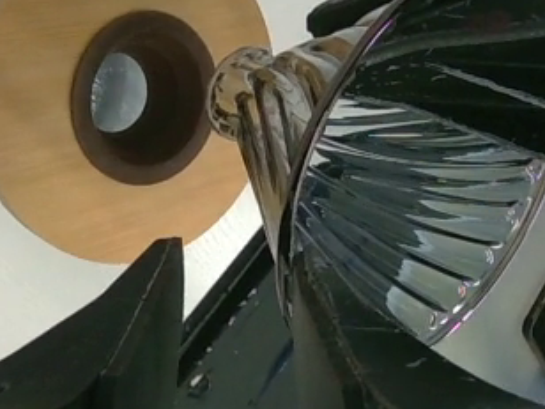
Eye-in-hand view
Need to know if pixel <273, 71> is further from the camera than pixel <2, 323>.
Nope.

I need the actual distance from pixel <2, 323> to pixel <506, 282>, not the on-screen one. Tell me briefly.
They're about 49.1 centimeters apart.

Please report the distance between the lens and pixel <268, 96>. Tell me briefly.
18.4 centimeters.

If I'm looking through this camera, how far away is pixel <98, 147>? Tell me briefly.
Maybe 22.9 centimeters.

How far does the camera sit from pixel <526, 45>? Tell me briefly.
Somewhere near 16.6 centimeters.

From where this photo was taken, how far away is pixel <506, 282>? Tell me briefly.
The camera is 67.4 centimeters from pixel <506, 282>.

